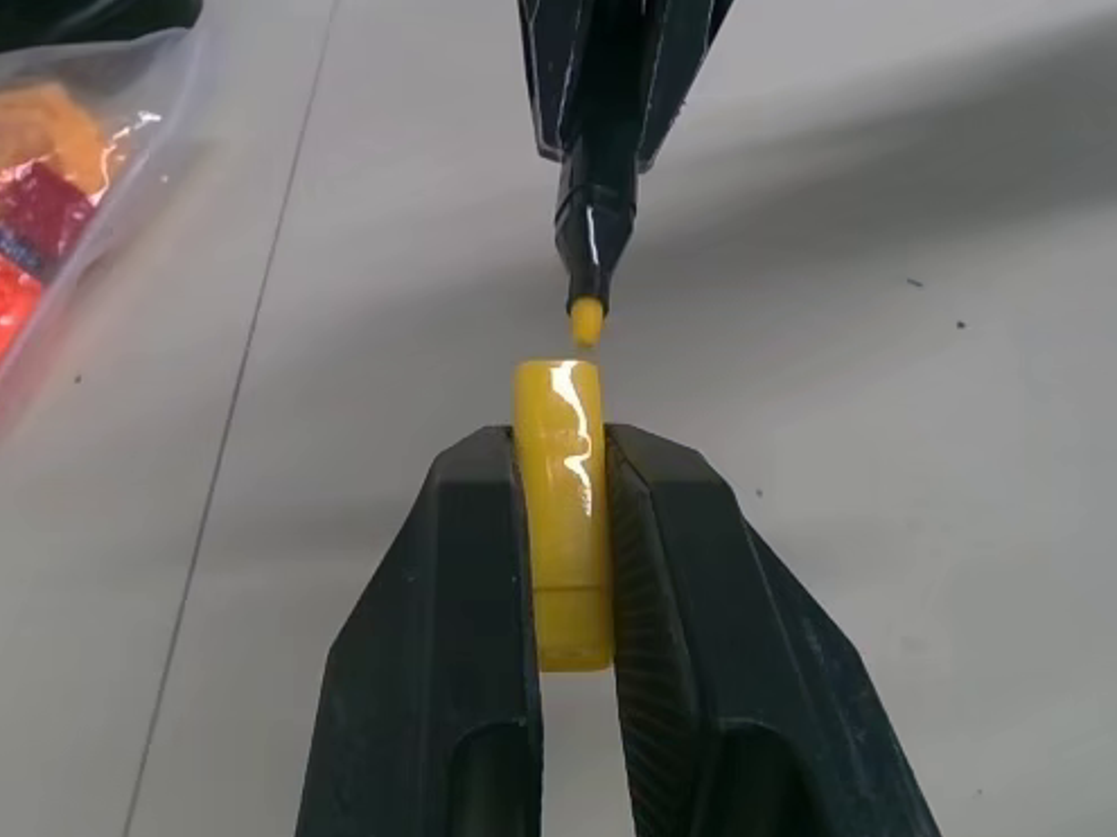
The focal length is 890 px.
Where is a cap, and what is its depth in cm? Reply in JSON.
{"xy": [565, 497], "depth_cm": 9.1}
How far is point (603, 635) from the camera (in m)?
0.087
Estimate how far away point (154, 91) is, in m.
0.410
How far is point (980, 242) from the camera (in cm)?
23.7
